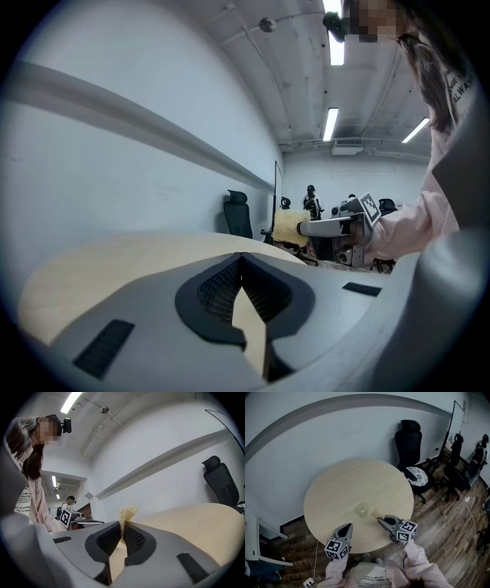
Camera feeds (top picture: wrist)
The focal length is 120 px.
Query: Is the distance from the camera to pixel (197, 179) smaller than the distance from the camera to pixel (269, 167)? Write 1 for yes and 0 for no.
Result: 1
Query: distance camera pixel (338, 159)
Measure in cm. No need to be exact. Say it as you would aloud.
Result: three hundred twenty-three centimetres
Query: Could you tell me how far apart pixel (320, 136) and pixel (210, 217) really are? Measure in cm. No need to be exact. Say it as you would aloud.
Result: three hundred seventy-eight centimetres
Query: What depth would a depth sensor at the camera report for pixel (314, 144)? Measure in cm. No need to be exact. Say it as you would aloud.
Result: three hundred twenty-four centimetres
